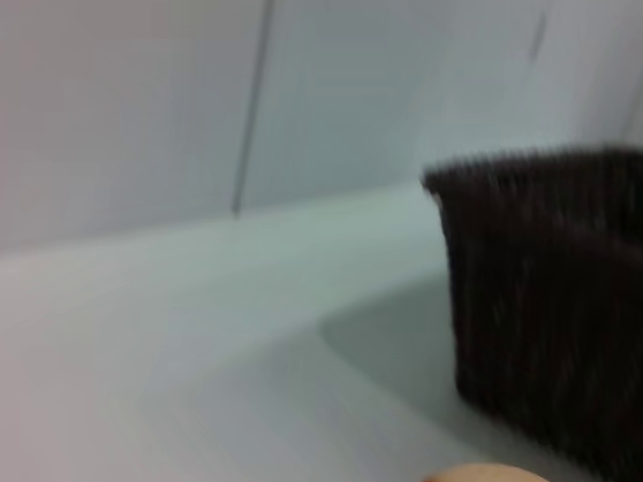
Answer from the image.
the spot at (410,290) camera range	563 mm.
the spot at (591,32) camera range	889 mm.
the spot at (92,345) camera range	404 mm.
the spot at (166,338) camera range	425 mm.
